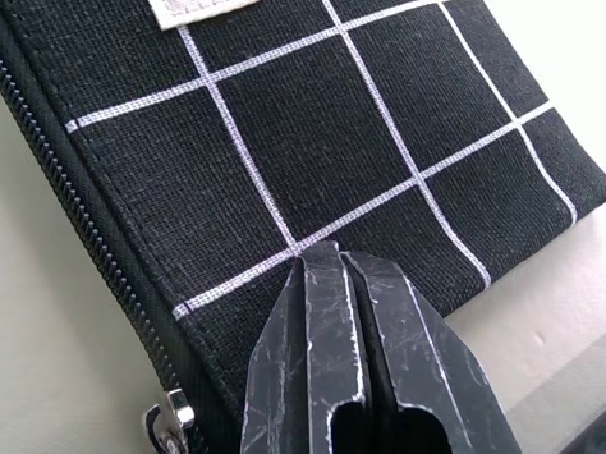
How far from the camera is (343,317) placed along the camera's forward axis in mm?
70

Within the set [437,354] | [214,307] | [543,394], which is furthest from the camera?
[543,394]

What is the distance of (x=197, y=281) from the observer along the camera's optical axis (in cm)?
9.2

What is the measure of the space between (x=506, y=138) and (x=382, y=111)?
0.116ft

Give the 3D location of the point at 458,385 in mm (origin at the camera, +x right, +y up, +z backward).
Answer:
(19, -19, -62)

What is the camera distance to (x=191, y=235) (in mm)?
95

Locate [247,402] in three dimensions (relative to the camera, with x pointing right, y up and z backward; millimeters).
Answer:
(-7, -21, -61)

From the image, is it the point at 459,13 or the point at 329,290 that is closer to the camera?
the point at 329,290

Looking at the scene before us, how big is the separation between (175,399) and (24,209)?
0.050 m

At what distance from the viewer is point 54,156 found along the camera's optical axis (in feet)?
0.303

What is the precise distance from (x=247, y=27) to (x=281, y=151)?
0.097 feet

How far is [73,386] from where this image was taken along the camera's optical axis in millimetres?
97

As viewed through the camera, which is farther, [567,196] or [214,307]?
[567,196]

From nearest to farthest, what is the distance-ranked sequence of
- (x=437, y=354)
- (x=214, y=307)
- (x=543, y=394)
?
1. (x=437, y=354)
2. (x=214, y=307)
3. (x=543, y=394)

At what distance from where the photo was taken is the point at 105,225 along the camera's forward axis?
9.2cm

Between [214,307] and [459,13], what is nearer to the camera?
[214,307]

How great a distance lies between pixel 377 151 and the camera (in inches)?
4.51

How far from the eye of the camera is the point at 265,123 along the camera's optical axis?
10.6cm

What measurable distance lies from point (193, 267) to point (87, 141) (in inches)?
1.21

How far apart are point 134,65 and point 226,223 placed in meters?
0.036

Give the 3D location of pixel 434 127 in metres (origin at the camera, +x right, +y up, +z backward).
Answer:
(0.032, 0.024, -0.121)

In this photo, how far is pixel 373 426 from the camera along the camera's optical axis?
0.062 meters
